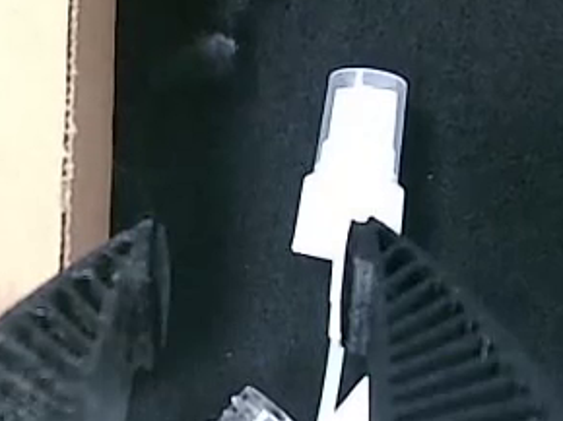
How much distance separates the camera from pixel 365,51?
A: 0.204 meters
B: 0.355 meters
A: 0.204 meters
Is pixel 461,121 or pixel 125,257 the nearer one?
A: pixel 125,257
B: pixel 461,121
A: pixel 125,257
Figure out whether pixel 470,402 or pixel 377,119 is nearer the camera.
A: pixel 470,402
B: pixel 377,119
A: pixel 470,402
